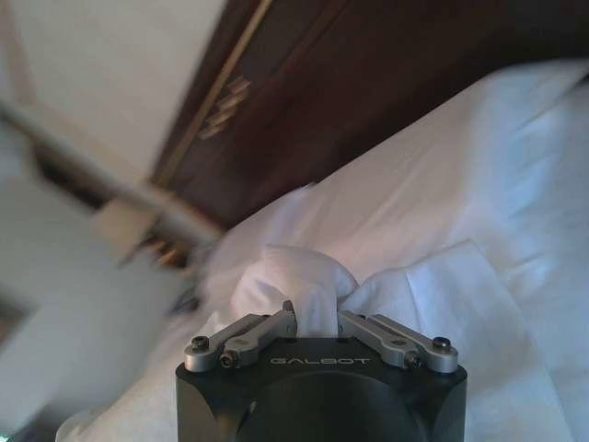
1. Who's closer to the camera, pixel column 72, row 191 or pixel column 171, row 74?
pixel column 171, row 74
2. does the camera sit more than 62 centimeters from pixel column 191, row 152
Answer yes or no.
Yes
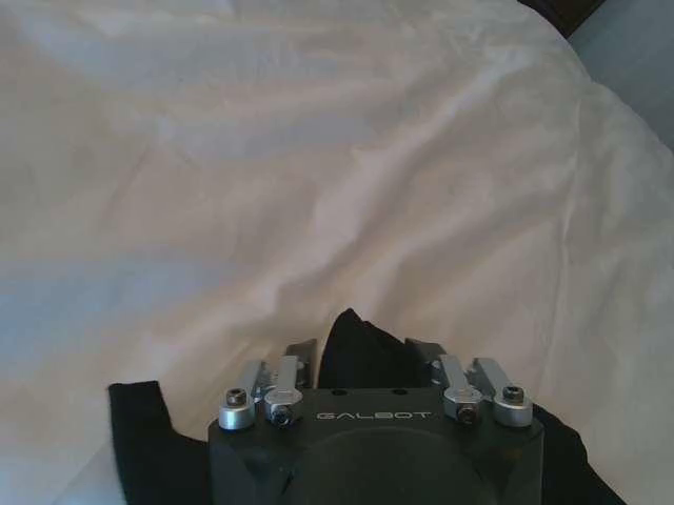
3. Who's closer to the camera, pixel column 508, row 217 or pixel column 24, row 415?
pixel column 24, row 415
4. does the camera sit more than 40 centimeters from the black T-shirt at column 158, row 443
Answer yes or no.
No
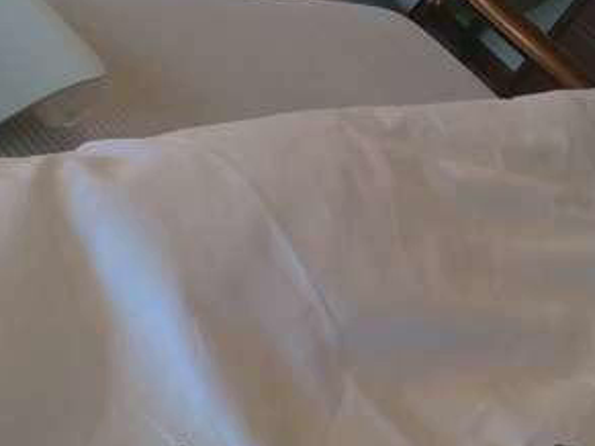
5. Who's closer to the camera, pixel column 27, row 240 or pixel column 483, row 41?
pixel column 27, row 240
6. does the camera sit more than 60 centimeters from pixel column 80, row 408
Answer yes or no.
No
